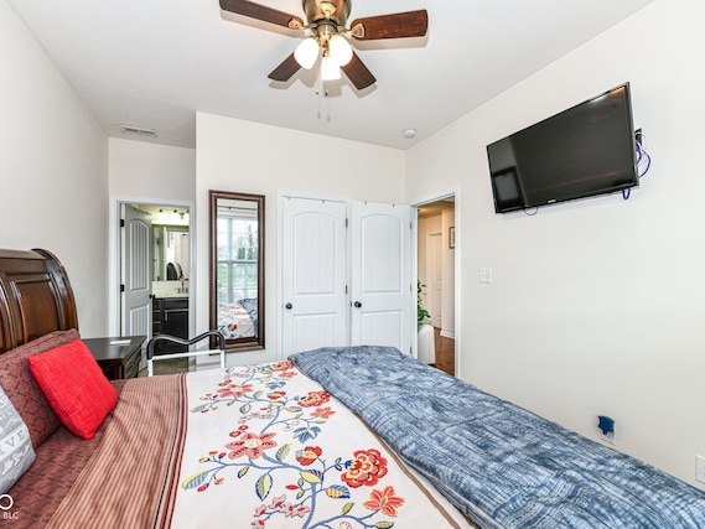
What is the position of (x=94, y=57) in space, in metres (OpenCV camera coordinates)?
(-1.75, -1.41, 2.29)

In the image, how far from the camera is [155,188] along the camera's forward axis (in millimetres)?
3789

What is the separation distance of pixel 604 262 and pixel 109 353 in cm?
304

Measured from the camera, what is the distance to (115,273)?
3.67m

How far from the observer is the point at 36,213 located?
211 cm

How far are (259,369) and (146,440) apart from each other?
829 mm

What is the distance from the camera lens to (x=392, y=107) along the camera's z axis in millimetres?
2970

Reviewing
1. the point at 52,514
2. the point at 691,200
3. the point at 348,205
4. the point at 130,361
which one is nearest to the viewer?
the point at 52,514

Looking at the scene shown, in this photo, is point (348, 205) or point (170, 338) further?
point (348, 205)

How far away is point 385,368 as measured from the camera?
184 cm

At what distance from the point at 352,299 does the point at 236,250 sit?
1.31 meters

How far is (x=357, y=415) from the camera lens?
137cm

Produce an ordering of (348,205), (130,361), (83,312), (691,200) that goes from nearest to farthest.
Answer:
(691,200) → (130,361) → (83,312) → (348,205)

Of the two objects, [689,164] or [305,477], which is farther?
[689,164]

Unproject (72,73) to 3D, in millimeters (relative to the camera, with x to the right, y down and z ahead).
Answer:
(-2060, -1407, 2487)

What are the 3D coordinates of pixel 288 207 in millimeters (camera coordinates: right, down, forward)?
(-659, -587, 3434)

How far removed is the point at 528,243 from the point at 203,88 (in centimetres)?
284

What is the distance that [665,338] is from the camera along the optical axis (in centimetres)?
175

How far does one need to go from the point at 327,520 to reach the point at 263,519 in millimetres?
157

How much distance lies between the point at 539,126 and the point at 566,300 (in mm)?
1188

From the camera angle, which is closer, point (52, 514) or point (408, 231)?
point (52, 514)

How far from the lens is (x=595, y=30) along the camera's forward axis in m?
2.00

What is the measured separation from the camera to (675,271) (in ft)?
5.60
